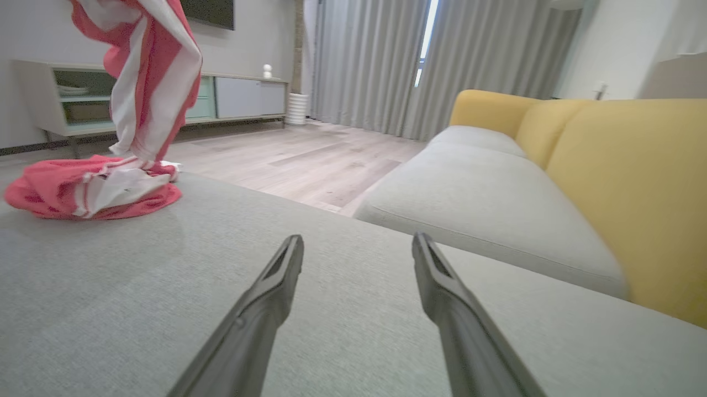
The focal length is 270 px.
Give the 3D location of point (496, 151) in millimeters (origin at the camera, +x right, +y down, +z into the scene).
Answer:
(740, -358, 1398)

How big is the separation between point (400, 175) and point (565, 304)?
54.7cm

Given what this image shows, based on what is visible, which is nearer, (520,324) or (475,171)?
(520,324)

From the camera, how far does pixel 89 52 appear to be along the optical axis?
1.630 meters

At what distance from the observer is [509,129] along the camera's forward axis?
2.377 metres

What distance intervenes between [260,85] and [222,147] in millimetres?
853

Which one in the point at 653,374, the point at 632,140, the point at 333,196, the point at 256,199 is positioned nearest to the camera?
the point at 653,374

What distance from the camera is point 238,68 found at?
2.704 m

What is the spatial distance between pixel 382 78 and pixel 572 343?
12.492 ft

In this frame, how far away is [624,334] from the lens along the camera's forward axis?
0.908 ft

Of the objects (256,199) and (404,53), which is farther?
(404,53)

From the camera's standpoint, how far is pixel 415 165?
90.2cm

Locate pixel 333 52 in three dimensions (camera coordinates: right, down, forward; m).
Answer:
(-0.276, -2.259, 3.622)

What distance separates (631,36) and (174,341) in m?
2.429

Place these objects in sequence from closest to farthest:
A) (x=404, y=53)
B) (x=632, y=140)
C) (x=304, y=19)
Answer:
(x=632, y=140) < (x=304, y=19) < (x=404, y=53)

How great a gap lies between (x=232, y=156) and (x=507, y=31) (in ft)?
10.209

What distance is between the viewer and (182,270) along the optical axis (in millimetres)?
273

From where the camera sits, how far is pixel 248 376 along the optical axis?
62 millimetres

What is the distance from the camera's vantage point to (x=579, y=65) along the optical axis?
2249 mm

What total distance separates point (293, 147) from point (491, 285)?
2.292m

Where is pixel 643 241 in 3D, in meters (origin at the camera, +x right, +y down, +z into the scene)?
(0.576, 0.043, 0.515)

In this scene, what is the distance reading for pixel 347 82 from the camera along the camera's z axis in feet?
12.112
